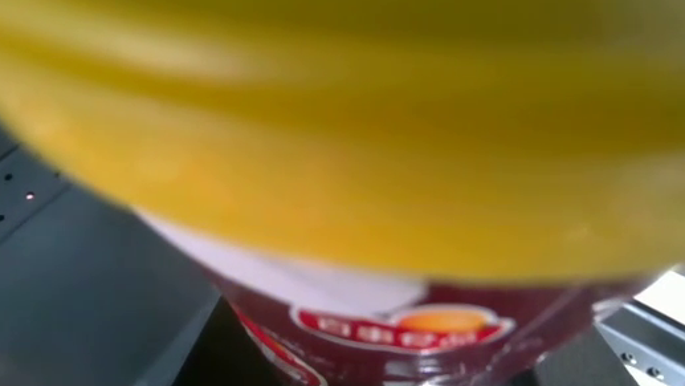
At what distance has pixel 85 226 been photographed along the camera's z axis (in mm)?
329

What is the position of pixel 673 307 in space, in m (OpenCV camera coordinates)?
(0.294, 0.101, 0.382)

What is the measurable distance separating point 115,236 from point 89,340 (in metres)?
0.08

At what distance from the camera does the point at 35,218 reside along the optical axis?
33.1cm

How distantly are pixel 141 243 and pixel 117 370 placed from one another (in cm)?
9.0

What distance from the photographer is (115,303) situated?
29.8 centimetres

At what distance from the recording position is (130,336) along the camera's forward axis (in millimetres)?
286

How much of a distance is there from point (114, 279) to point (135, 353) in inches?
2.26

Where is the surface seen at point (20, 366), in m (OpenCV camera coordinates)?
(-0.203, 0.110, 0.274)

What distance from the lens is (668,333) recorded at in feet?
1.24

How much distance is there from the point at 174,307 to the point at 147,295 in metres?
0.02

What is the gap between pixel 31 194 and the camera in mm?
326

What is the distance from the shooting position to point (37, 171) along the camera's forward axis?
32.0cm

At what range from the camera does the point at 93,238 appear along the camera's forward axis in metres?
0.32

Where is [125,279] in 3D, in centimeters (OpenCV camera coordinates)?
(-15.3, 6.1, 30.7)

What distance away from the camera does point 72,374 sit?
0.892 feet

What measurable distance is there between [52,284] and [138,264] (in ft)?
0.19
